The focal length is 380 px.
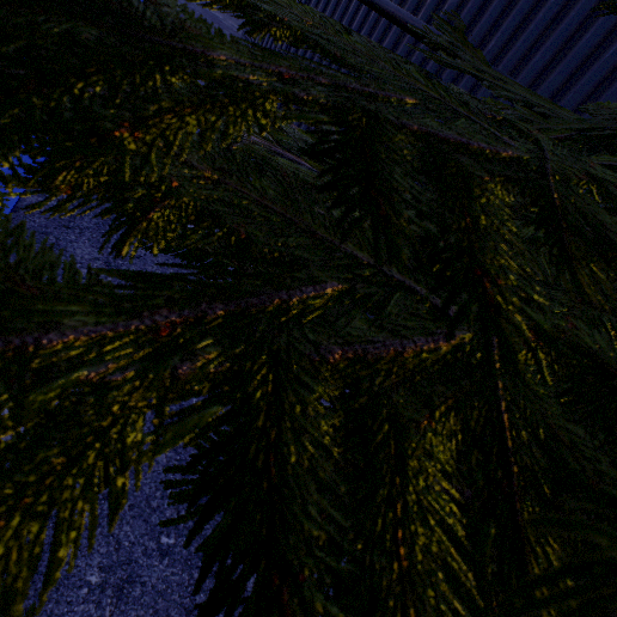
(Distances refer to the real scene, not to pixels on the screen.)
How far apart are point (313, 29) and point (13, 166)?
2.28 ft

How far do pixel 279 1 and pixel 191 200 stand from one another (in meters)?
0.61

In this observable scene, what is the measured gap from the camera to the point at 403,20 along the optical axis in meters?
3.49

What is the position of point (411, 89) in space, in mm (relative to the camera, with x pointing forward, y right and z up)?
(847, 222, 480)

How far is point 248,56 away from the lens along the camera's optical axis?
632 millimetres

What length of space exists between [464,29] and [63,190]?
3.68 meters

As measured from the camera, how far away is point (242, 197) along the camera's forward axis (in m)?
0.70

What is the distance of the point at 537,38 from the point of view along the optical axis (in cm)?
291

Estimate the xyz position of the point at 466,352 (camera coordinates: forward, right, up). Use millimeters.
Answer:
(703, 276, -77)

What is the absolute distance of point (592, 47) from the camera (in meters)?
2.74

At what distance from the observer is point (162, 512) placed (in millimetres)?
2426

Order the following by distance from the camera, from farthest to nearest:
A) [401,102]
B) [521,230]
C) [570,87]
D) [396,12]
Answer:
[396,12] → [570,87] → [521,230] → [401,102]

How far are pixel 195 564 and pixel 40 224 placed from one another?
3211 mm

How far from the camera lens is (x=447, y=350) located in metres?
0.68

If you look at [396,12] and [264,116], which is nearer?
[264,116]

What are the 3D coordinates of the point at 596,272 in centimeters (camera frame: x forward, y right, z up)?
(62, 44, 6)

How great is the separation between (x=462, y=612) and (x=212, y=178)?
28.4 inches

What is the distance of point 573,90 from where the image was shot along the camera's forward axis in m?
2.86

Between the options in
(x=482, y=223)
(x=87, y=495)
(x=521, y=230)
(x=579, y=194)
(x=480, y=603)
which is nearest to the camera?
(x=87, y=495)

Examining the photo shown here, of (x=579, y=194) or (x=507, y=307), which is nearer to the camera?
(x=507, y=307)

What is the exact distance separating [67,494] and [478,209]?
0.64 metres

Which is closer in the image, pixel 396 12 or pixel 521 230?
pixel 521 230

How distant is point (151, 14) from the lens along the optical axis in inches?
23.3
